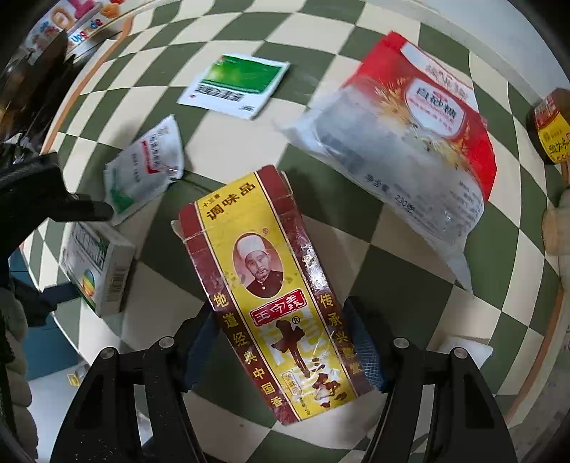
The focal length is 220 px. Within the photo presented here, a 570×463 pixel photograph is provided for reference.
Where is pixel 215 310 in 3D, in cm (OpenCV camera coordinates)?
(-3.8, 3.7, 11.1)

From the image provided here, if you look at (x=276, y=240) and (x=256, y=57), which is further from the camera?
(x=256, y=57)

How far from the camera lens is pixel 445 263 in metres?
0.126

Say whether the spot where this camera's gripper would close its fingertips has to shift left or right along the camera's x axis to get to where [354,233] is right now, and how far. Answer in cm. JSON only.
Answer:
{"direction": "right", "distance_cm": 4.2}

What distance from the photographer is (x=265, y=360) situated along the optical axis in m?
0.111

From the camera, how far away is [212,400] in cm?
12.8

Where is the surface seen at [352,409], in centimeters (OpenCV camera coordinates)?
(4.9, 12.3, 12.2)

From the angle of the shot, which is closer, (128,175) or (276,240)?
(276,240)

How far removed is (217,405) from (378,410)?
4.84 inches

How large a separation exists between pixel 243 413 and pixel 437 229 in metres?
0.195

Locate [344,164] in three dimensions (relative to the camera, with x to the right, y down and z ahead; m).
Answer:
(0.040, -0.052, 0.136)

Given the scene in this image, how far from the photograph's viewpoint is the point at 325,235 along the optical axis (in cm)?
13.4

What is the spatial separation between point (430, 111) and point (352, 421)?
261mm

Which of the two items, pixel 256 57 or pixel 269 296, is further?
pixel 256 57

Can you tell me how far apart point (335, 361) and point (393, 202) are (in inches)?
4.19

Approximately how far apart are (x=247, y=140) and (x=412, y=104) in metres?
0.141

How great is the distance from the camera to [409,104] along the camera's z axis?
5.33 inches

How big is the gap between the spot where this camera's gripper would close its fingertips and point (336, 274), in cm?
3.5

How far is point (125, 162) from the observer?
148mm

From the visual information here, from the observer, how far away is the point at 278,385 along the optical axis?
111mm

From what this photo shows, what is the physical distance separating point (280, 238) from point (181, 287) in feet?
0.265

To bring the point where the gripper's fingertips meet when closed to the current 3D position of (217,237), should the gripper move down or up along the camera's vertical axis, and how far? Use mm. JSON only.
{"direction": "up", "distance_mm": 39}

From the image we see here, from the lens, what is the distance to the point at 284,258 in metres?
0.114

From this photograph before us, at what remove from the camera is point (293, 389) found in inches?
4.39

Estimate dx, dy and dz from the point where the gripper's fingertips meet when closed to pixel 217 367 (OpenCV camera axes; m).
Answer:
(-0.048, 0.052, 0.002)
